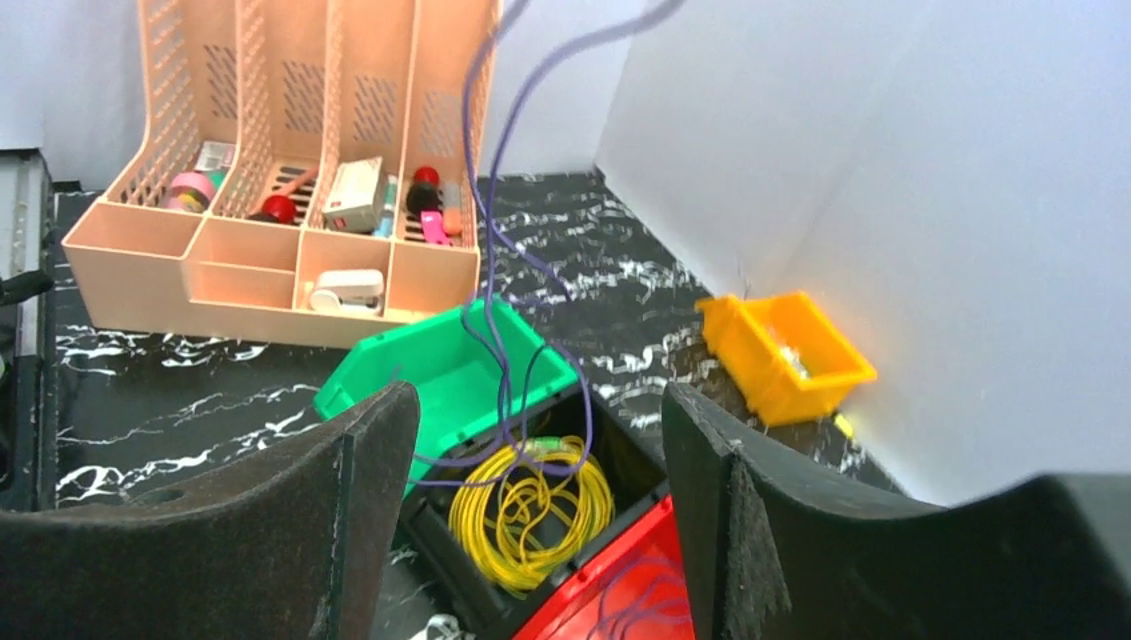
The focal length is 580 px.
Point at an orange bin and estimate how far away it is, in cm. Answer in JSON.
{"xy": [747, 343], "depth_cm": 64.2}
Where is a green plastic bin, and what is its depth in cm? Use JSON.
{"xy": [426, 354], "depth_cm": 51.5}
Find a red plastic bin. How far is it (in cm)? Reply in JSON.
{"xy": [575, 603], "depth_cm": 37.8}
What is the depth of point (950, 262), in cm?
57.6
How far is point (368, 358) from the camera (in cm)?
46.5
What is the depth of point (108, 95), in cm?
62.3
